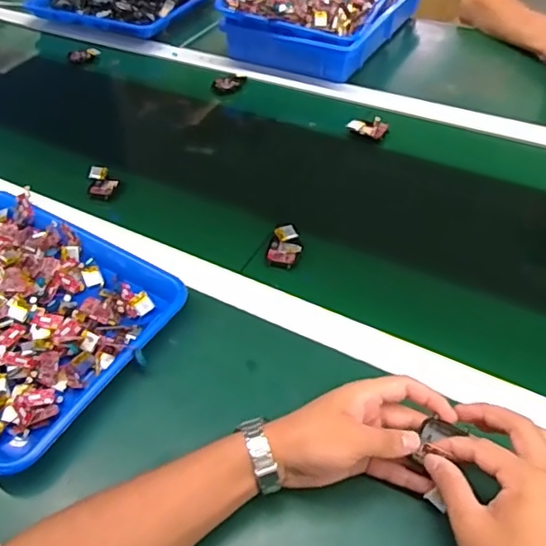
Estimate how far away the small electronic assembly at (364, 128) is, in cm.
79.7
